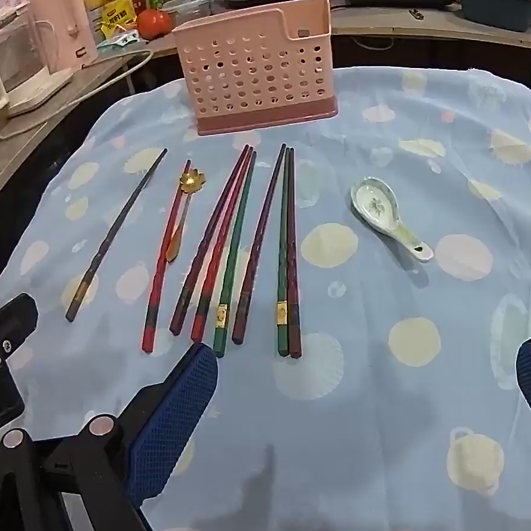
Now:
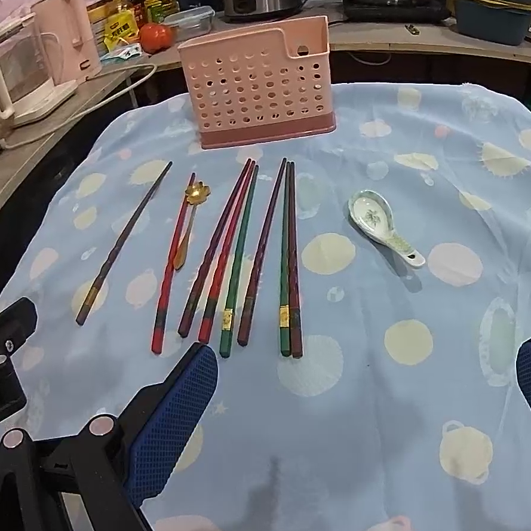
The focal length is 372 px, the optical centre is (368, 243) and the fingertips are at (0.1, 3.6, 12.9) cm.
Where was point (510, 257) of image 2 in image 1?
[523, 250]
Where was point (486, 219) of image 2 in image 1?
[496, 209]
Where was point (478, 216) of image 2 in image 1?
[488, 206]
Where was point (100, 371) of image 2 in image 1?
[91, 371]
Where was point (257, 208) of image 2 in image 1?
[254, 197]
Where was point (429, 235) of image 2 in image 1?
[436, 225]
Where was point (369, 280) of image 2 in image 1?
[372, 274]
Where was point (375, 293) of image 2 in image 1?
[379, 288]
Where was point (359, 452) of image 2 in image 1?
[360, 459]
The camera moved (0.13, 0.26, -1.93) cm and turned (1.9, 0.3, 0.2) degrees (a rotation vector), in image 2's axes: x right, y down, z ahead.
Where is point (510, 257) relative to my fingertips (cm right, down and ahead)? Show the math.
Match in image 1: (523, 250)
Lens distortion: too large to triangulate
Estimated depth ≈ 30.4 cm
Right of the camera ≈ 12.3 cm
Down from the camera ≈ 1.2 cm
Offset = (right, down, depth) − fingertips = (12.3, 1.2, 30.4) − (0.1, 3.6, 12.9) = (12.2, -2.4, 17.5) cm
Would the fingertips close on that exact spot? no
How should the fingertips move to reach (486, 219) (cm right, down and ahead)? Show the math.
Match in image 1: (496, 209)
Lens distortion: small
With the camera's turn undone = (496, 209) rotated by (-1.9, -0.3, -0.2) degrees = (493, 221)
Shift in x = 493 − 486 = 7 px, too small to triangulate
Estimated depth ≈ 32.5 cm
Right of the camera ≈ 10.7 cm
Down from the camera ≈ -2.2 cm
Offset = (right, down, depth) − fingertips = (10.7, -2.2, 32.5) − (0.1, 3.6, 12.9) = (10.6, -5.8, 19.6) cm
Would the fingertips close on that exact spot? no
